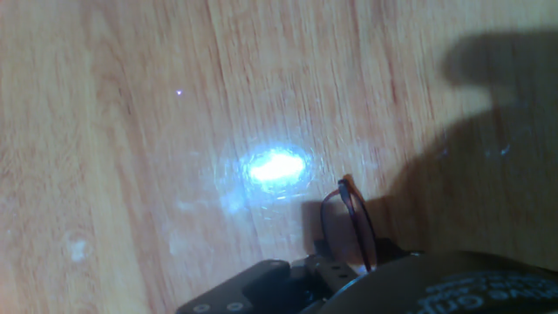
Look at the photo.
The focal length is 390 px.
Of the point at (100, 228) and the point at (455, 176), nearest the camera position is the point at (455, 176).
In this image, the depth of the point at (200, 273) is roughly 240 mm.
From where the picture was taken, the point at (104, 59) is about 241 mm away.
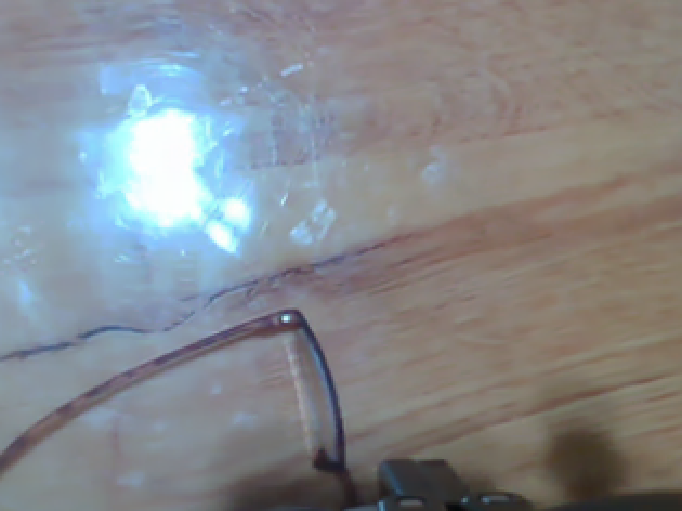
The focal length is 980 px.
In this image, the depth of the point at (208, 481) is roughly 358 mm.
From where the picture was taken, the point at (375, 208) is about 371 mm away.
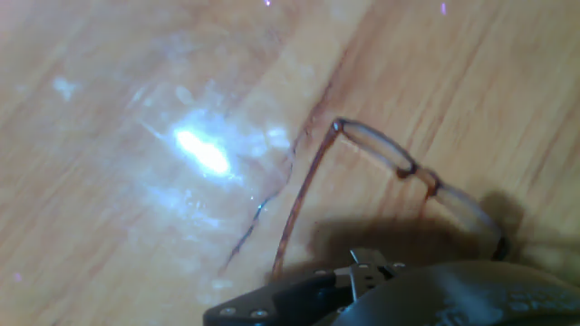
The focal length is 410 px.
In this image, the depth of the point at (135, 23) is roughly 299 mm.
From where the picture was taken, the point at (97, 261) is about 311 mm away.
